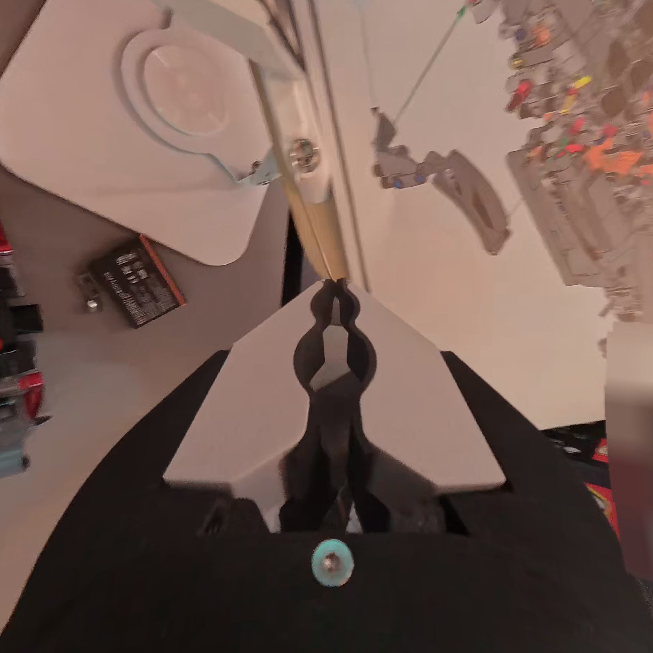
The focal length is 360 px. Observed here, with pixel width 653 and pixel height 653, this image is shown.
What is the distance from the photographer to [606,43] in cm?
11.7

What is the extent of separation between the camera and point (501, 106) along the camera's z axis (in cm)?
12.8

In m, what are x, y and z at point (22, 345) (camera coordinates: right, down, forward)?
(-0.117, 0.007, 0.140)

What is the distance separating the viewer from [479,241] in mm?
149

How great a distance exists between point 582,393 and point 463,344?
69 mm

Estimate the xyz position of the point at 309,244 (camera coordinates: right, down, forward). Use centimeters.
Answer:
(-0.7, -3.7, 16.1)

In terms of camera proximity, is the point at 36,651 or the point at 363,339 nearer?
the point at 36,651

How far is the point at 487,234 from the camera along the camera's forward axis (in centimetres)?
14.8

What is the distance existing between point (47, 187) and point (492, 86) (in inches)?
9.85

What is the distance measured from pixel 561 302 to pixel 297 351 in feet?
0.433

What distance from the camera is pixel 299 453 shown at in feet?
0.230

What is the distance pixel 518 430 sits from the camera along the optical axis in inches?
2.88

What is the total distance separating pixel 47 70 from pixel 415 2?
0.231 meters

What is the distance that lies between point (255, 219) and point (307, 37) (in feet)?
0.649

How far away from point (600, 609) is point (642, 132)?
161mm

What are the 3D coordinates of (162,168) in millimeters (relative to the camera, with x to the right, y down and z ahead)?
(-120, -116, 262)

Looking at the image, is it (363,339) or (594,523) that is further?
(363,339)

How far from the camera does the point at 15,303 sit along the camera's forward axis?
0.706 ft

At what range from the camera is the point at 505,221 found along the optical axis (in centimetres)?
14.5

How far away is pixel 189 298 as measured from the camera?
11.03 inches
